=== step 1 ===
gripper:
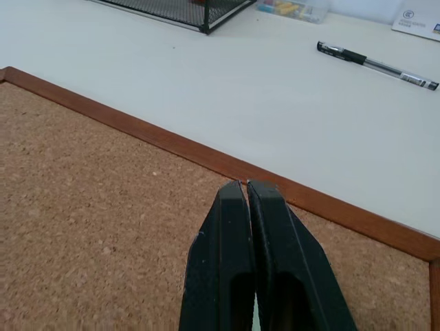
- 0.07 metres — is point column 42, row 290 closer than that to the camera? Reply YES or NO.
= NO
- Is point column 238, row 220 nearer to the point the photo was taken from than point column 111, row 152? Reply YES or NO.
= YES
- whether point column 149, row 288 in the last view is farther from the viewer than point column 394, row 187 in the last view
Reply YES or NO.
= NO
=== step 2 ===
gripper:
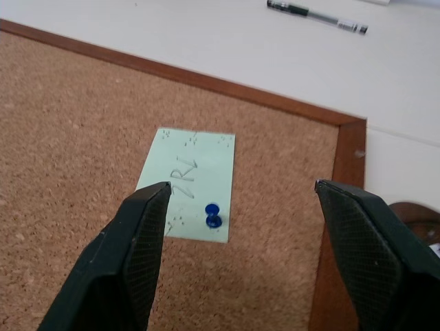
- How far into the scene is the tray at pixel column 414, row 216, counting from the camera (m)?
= 0.143
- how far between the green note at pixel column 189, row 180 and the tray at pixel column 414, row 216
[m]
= 0.122
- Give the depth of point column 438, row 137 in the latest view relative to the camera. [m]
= 0.208
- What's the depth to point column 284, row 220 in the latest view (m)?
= 0.137
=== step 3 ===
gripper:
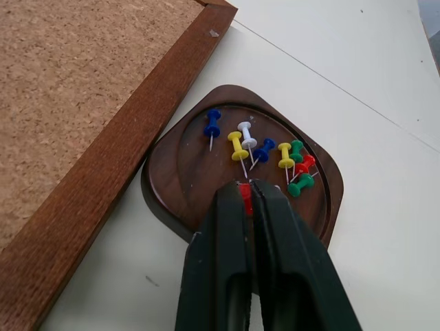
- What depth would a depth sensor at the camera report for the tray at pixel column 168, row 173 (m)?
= 0.108
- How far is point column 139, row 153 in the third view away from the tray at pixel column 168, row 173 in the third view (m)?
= 0.014
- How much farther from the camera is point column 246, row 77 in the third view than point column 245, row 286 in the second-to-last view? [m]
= 0.062
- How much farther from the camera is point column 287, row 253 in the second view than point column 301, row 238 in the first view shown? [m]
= 0.057
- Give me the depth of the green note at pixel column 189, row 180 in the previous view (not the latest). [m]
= 0.149
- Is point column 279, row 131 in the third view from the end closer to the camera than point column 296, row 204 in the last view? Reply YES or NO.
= NO
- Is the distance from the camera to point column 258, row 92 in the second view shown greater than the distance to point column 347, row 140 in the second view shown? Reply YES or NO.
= YES
